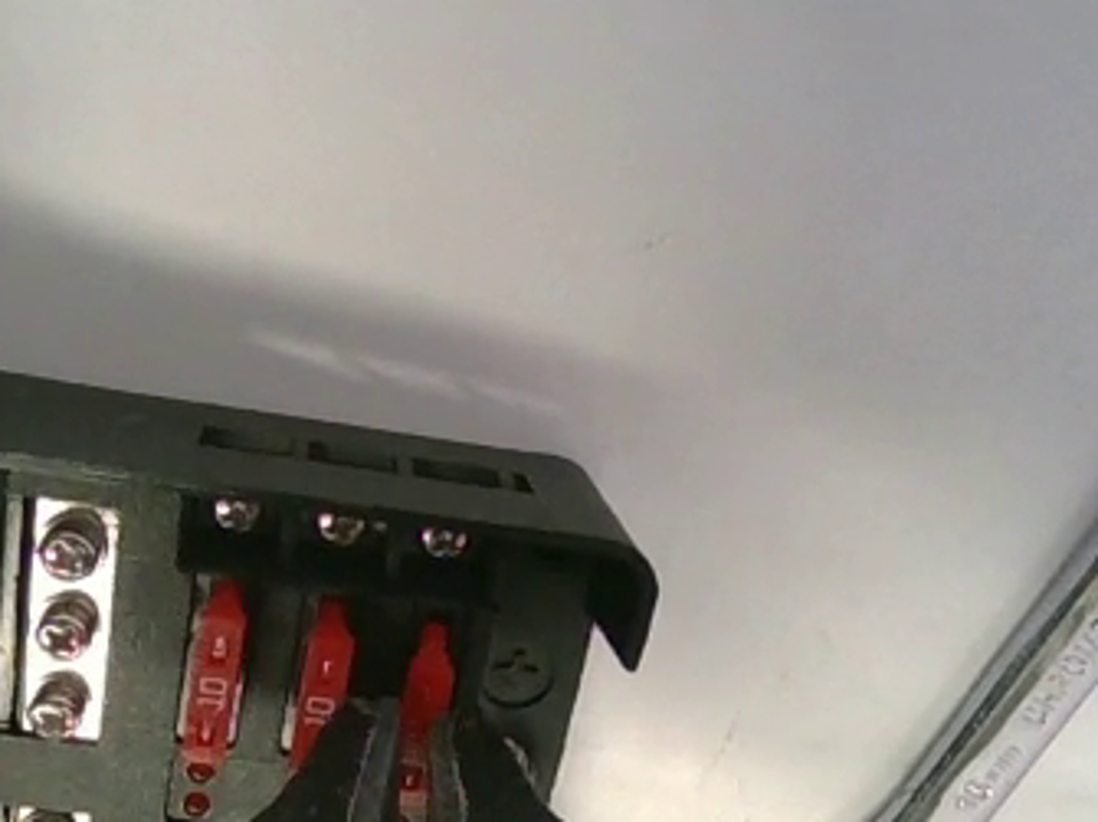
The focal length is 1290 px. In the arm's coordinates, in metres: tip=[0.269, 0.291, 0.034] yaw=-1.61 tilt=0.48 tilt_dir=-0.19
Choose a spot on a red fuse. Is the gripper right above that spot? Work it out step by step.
Red fuse: at (329, 663)
Spot straight below the gripper: (377, 619)
Error right in the picture ≈ -0.006 m
Error up in the picture ≈ 0.009 m (as if seen from straight overhead; perspective puts the point's pixel below the landing spot)
Picture right, in the arm's axes = (cos(yaw), sin(yaw)) = (cos(-1.61), sin(-1.61)) = (-0.039, -0.999)
Picture up, in the arm's axes = (-sin(yaw), cos(yaw)) = (0.999, -0.039)
Move = error right * picture right + error up * picture up = -0.006 * (-0.039, -0.999) + 0.009 * (0.999, -0.039) = (0.009, 0.006) m
New position = tip + move = (0.269, 0.291) + (0.009, 0.006) = (0.278, 0.297) m
Length of the move = sqrt(0.009^2 + 0.006^2) = 0.011 m
Lined up (within 0.02 m)? 0.011 < 0.02, so yes
